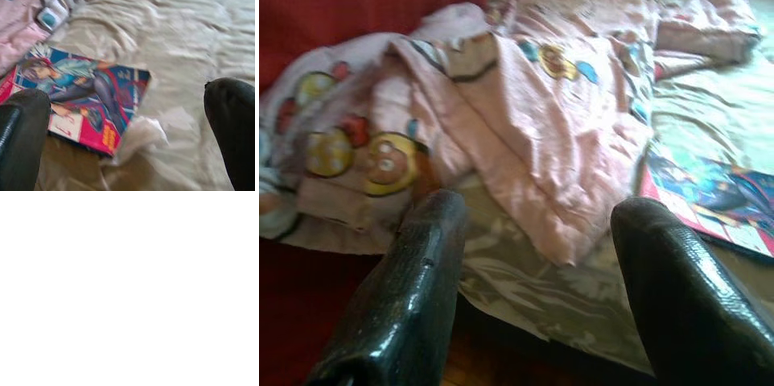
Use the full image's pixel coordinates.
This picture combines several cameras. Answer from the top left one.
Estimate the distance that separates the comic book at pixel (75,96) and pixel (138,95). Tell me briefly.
As the crow flies, the comic book at pixel (75,96) to pixel (138,95) is 9.6cm.
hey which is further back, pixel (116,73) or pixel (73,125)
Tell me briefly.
Looking at pixel (116,73) and pixel (73,125), the one further back is pixel (116,73).
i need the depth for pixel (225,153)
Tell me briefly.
The distance between the lens and pixel (225,153) is 8.9cm.
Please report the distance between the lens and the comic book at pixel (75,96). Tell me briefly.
Along the camera's viewing axis, the comic book at pixel (75,96) is 40.3cm out.
